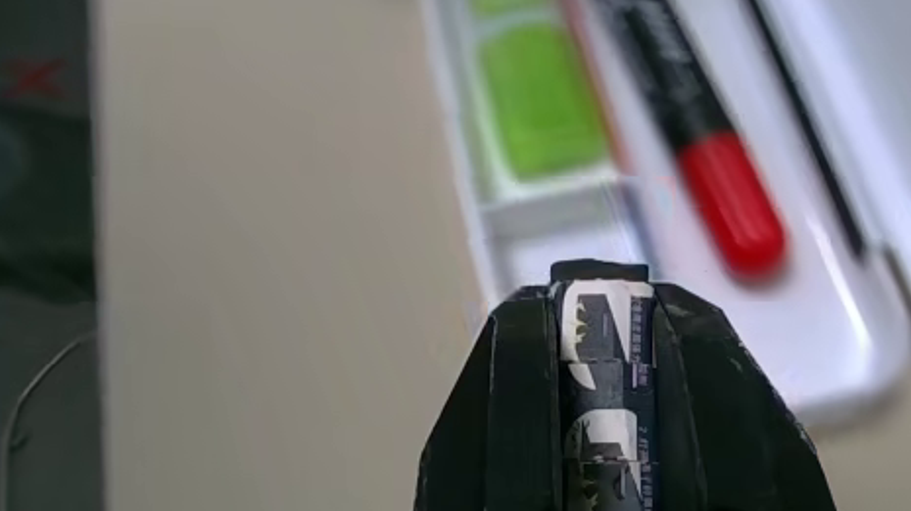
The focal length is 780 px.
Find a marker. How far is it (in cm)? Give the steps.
Position in the image: (718, 171)
Opposite edges: (643, 92), (699, 64)
Span in pixels = √((699 − 643)² + (92 − 64)²) = 63 px
Physical span ≈ 1.5 cm
Depth = focal length × physical span / span in pixels = 780 × 1.5 / 63 = 18.6 cm
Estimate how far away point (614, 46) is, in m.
0.202
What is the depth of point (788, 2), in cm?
19.6
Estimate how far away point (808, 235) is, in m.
0.181
